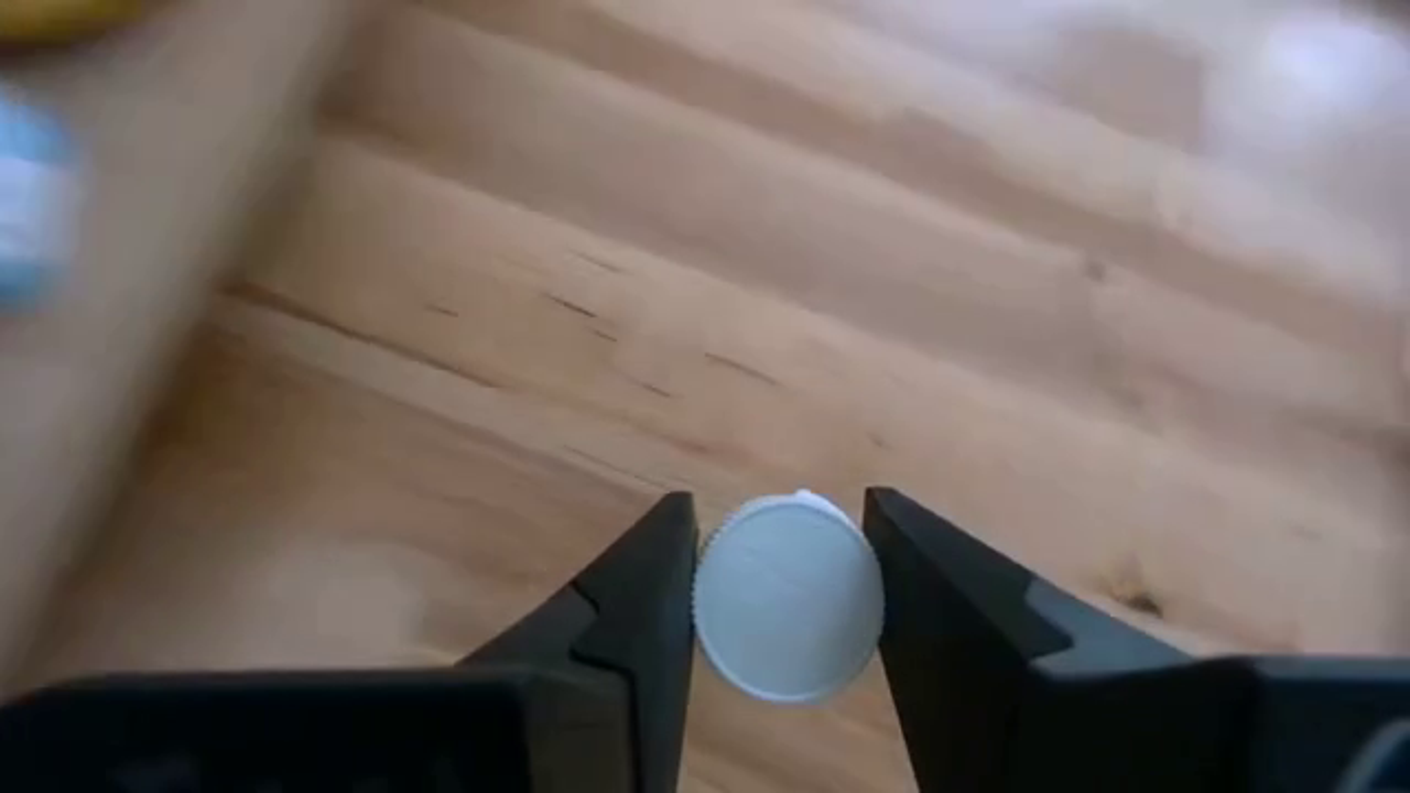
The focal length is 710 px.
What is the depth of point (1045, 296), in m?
0.186
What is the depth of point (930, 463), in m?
0.173
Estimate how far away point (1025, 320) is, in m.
0.184
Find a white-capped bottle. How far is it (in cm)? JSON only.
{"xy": [787, 600], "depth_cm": 8.7}
